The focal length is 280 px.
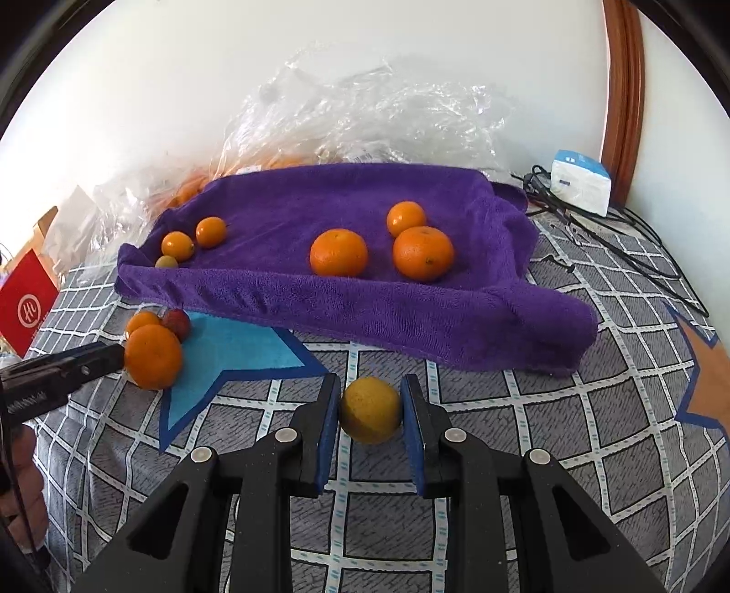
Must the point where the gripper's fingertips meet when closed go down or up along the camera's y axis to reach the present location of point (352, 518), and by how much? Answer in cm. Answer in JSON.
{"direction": "down", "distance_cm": 5.1}

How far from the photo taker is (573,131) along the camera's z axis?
0.327 metres

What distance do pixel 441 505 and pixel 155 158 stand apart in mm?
697

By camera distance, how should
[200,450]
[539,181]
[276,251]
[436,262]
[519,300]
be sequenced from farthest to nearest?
[539,181]
[276,251]
[436,262]
[519,300]
[200,450]

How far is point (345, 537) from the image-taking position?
0.088m

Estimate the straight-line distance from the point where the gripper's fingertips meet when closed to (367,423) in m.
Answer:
0.030

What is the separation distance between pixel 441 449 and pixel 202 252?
270 mm

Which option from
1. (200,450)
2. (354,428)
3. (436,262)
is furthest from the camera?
(436,262)

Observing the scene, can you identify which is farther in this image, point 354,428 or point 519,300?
point 519,300

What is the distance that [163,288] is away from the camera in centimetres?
17.8

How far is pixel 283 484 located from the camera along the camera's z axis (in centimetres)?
6.1

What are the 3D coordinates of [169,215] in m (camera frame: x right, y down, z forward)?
(-0.223, -0.106, 0.241)

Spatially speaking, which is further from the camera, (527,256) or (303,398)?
(527,256)

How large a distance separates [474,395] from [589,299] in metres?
0.117

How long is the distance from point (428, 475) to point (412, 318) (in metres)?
0.084

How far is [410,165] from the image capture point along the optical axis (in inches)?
10.81

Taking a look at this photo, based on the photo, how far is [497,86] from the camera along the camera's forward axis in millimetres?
308

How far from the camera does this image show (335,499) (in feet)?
0.331

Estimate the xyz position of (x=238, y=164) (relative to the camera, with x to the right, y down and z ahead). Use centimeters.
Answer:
(-20.2, -22.4, 35.5)

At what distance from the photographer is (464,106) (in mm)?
268

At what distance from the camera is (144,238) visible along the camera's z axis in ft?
0.863

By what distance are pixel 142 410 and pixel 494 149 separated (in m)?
0.470

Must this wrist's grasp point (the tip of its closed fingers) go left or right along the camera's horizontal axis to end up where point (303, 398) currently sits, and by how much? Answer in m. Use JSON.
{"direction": "left", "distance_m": 0.036}

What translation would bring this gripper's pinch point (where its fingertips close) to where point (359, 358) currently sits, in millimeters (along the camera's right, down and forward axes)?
(-7, -10, 25)

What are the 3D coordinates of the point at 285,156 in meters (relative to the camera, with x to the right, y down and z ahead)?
(-0.121, -0.220, 0.346)

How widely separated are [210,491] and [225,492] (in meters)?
0.011

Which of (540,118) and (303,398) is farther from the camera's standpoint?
(540,118)
